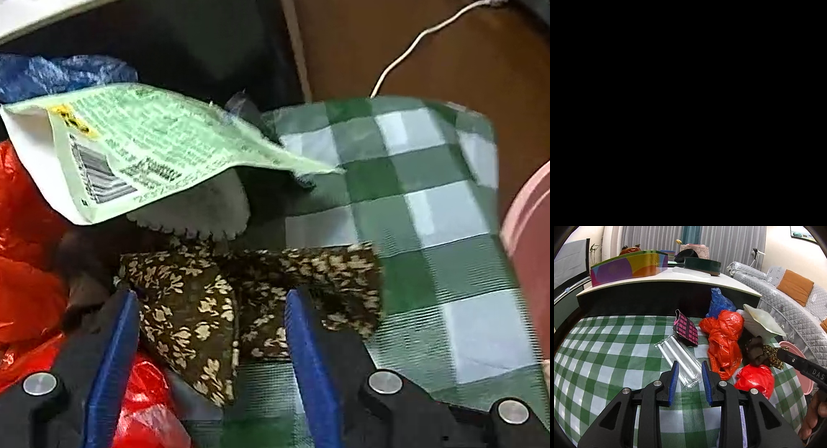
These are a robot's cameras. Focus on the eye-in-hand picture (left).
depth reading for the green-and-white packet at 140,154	142 millimetres
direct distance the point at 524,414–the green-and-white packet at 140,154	133 millimetres
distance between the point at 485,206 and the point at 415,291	56 millimetres
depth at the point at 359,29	950 millimetres
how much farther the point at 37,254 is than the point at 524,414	104 millimetres
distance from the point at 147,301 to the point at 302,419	67 millimetres
